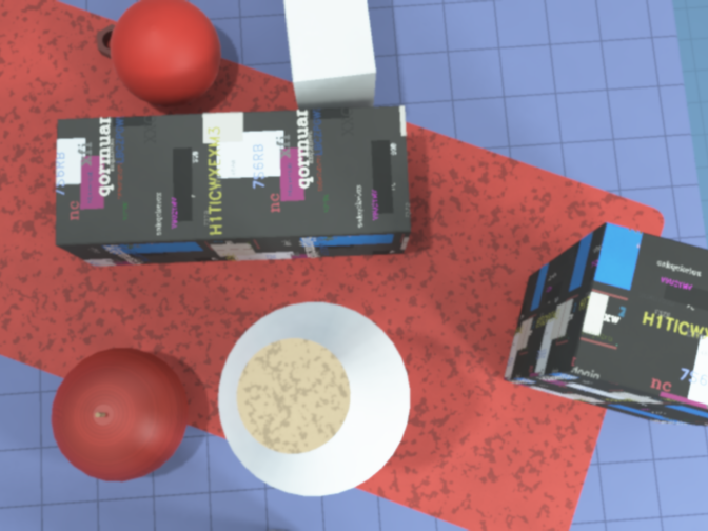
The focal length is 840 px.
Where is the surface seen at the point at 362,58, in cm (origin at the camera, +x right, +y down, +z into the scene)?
(0.5, -11.2, 45.1)

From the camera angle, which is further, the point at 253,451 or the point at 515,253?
the point at 515,253

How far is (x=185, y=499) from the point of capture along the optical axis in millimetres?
507

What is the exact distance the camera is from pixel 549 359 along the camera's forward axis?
0.404m

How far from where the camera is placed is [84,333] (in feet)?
1.714

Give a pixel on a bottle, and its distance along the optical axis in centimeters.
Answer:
(314, 398), 21.9 centimeters

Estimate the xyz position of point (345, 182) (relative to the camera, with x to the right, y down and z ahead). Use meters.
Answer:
(-0.005, -0.046, 0.462)

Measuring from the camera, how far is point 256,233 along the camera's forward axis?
0.458 m

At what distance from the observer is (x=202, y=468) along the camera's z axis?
0.510m

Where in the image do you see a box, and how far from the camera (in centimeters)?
(233,185), 46.2 centimeters

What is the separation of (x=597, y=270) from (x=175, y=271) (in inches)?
10.79

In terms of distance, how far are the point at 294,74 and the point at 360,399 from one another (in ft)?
0.732

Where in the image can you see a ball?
[165, 52]

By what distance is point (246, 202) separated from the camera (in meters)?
0.461

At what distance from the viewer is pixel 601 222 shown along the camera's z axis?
0.534 m

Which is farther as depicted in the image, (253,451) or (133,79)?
(133,79)

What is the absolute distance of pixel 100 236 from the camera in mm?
457

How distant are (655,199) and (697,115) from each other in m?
0.977

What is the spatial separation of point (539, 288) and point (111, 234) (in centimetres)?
24.2
